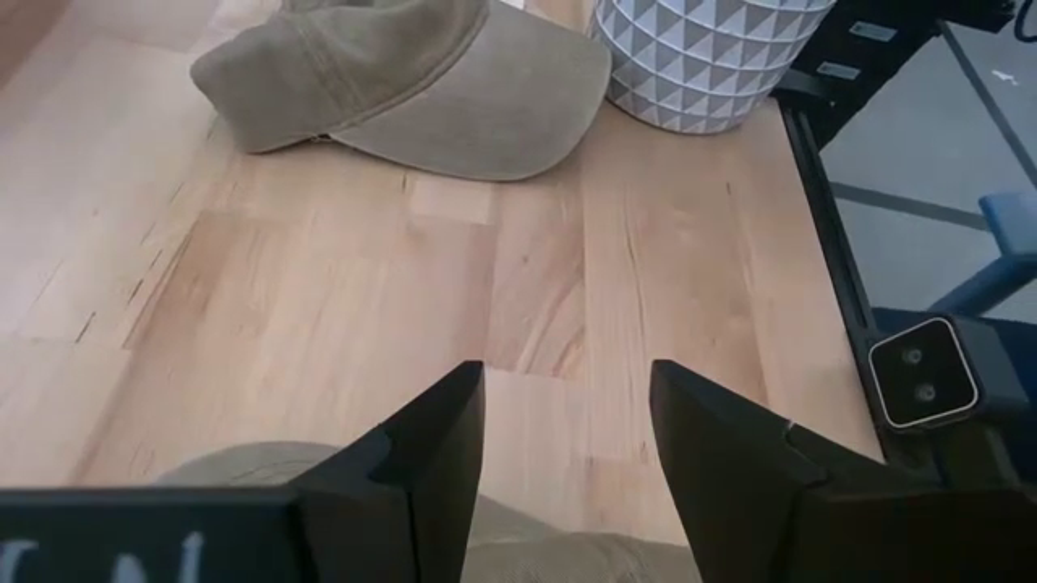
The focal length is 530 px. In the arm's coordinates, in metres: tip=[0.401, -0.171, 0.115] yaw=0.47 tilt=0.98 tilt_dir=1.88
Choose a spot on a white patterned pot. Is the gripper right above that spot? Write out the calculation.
White patterned pot: pixel (713, 57)
Spot straight below the gripper: (484, 514)
Offset right in the image ≈ 0.108 m
Offset up in the image ≈ 0.231 m
Image right, in the arm's axes = (cos(yaw), sin(yaw)) = (cos(0.47), sin(0.47)) = (0.892, 0.453)
Image up, in the arm's axes = (-sin(yaw), cos(yaw)) = (-0.453, 0.892)
Move = offset right * image right + offset up * image up = 0.108 * (0.892, 0.453) + 0.231 * (-0.453, 0.892) = (-0.008, 0.255) m
Target = tip + move = (0.401, -0.171) + (-0.008, 0.255) = (0.393, 0.084) m
Length of the move = sqrt((-0.008)^2 + 0.255^2) = 0.255 m
Lined up (within 0.02 m)? 0.255 >= 0.02, so no
